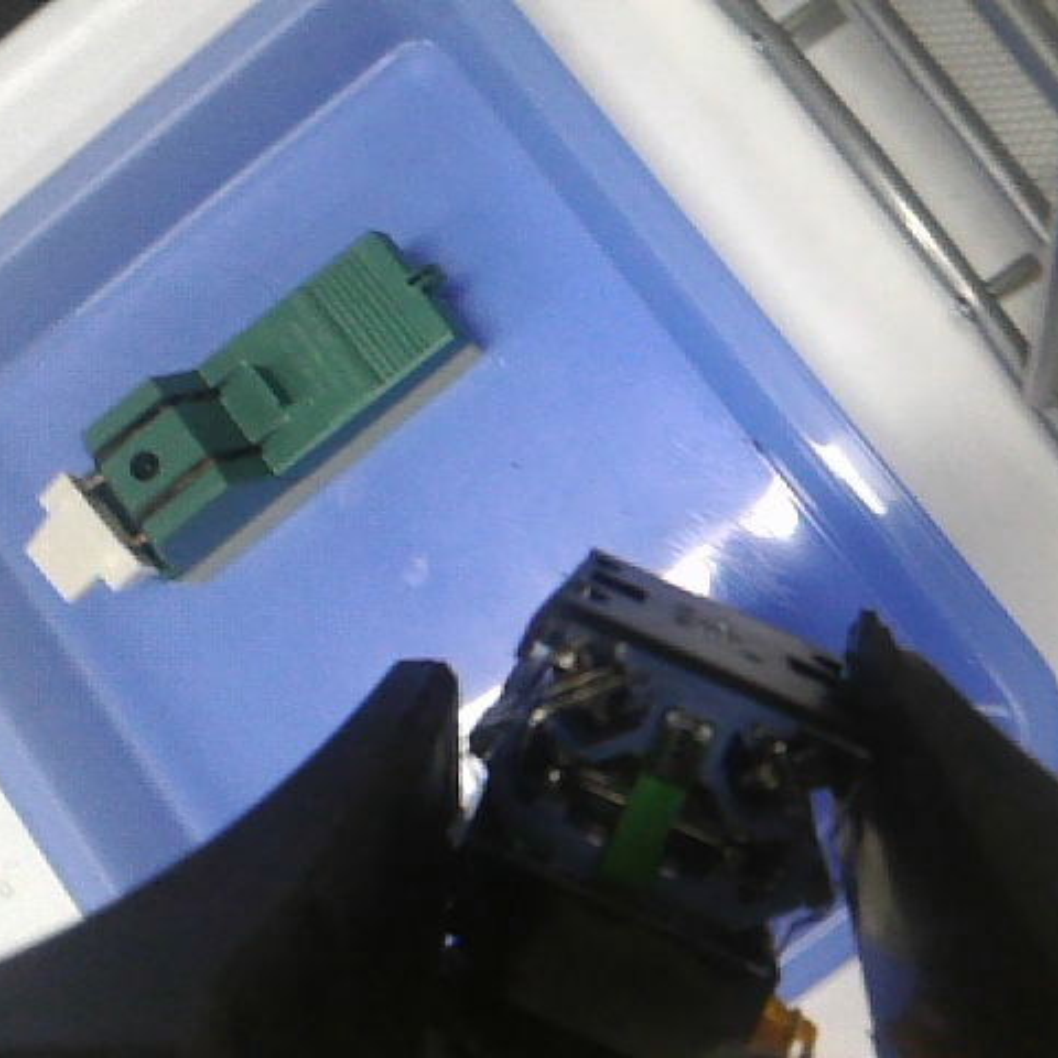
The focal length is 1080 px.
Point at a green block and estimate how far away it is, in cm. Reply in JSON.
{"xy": [188, 450], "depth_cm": 30.1}
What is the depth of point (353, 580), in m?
0.34
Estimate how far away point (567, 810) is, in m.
0.11
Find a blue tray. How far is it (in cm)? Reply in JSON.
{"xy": [633, 417], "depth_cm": 33.2}
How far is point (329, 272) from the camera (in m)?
0.32
